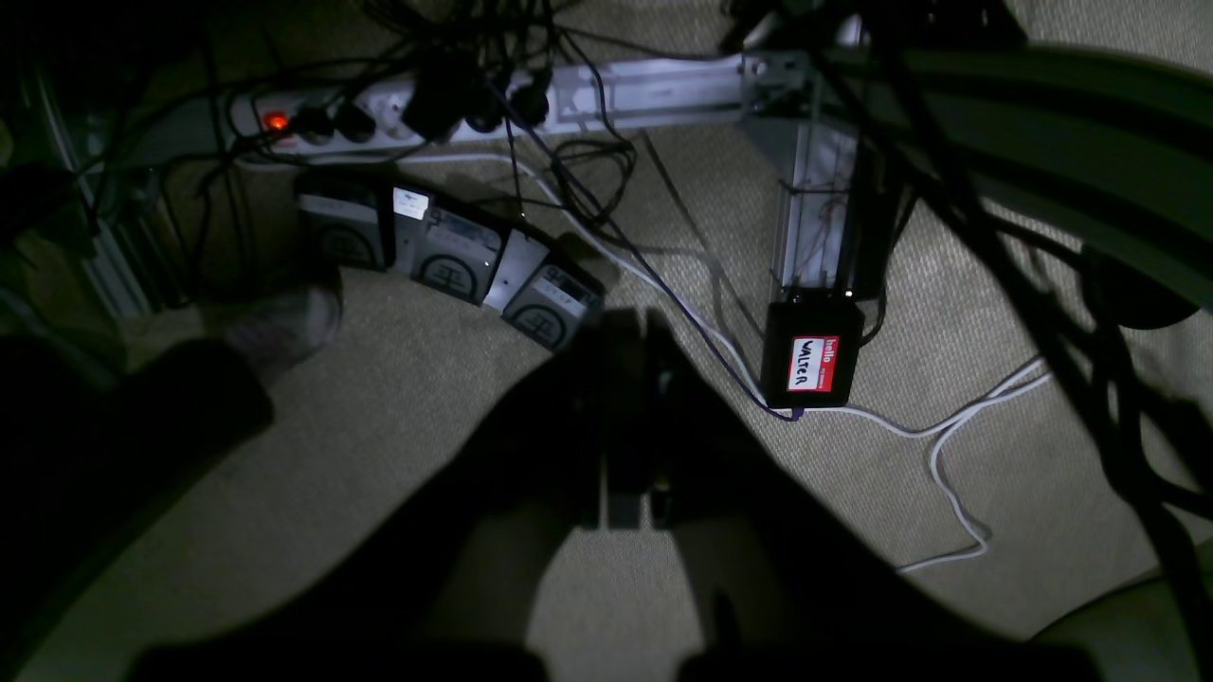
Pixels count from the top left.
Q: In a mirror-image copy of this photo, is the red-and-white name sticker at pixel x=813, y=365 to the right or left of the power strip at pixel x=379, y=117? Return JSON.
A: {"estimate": "left"}
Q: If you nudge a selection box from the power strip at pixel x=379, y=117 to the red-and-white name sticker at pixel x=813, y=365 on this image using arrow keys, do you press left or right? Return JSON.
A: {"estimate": "right"}
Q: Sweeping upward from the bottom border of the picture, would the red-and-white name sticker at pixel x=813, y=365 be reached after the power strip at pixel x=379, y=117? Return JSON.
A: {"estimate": "no"}
